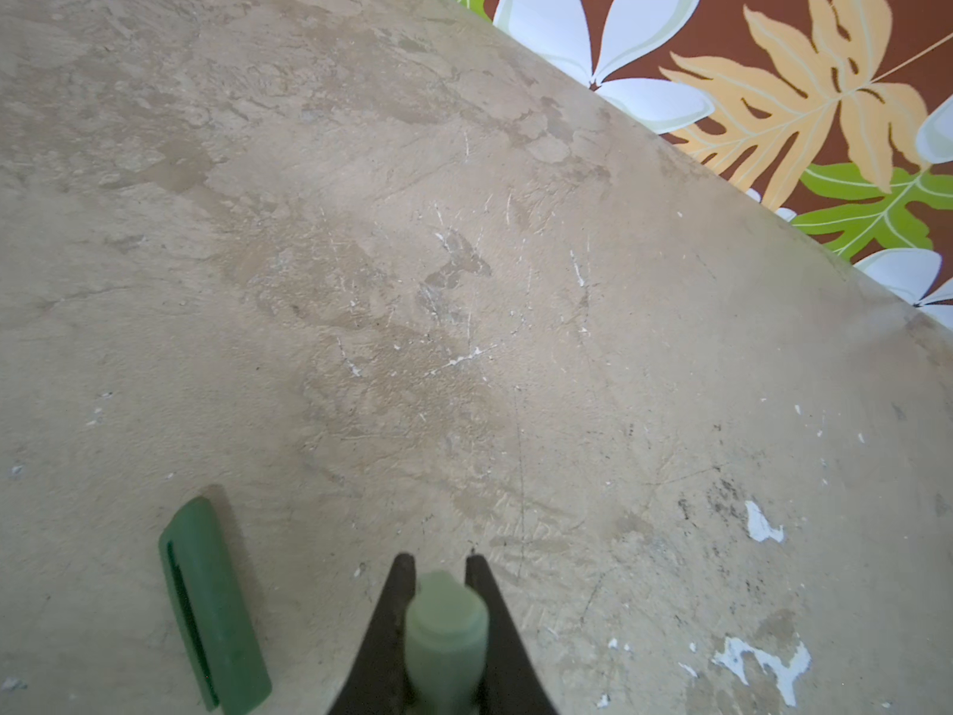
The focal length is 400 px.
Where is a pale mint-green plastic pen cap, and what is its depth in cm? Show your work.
Location: (447, 614)
Endpoints: (405, 641), (487, 644)
Span in the image = √((487 - 405)² + (644 - 641)²) = 82 px
Actual span ≈ 1.3 cm
Depth = focal length × actual span / span in the image = 400 × 1.3 / 82 = 6.3 cm
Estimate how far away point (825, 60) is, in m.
0.35
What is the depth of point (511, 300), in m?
0.23
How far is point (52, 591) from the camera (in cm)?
11.4
